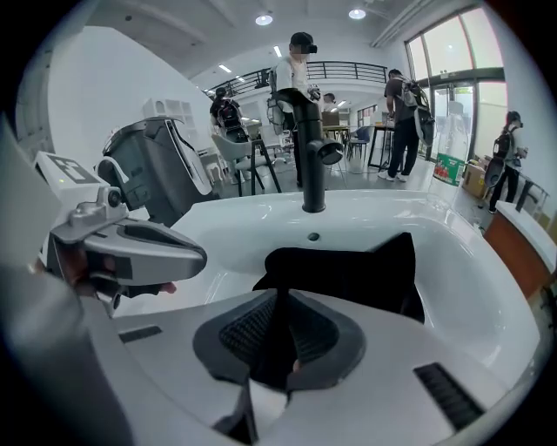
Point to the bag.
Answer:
(348,266)

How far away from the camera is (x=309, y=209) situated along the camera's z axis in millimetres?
238

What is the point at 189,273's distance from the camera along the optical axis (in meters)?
0.100

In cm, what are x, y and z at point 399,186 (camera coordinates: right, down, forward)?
(147.0, -46.7, 126.0)

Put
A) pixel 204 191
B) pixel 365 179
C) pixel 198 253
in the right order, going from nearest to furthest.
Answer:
pixel 198 253 < pixel 204 191 < pixel 365 179

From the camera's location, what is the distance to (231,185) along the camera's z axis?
2.153 metres

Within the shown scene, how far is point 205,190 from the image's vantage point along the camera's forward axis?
1149 mm

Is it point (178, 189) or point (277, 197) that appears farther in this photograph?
point (178, 189)

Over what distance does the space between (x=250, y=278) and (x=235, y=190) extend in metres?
1.870

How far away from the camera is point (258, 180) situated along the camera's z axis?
63.85 inches

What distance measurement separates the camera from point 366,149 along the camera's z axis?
7.237 ft

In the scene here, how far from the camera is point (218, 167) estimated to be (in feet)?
7.807

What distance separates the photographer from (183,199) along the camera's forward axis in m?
0.871

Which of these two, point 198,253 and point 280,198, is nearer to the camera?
point 198,253

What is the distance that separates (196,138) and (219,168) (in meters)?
0.788

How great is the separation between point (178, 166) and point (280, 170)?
184.6 cm

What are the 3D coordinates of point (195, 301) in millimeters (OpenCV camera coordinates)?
(-171, 155, 214)

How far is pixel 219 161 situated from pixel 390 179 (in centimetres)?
295.0
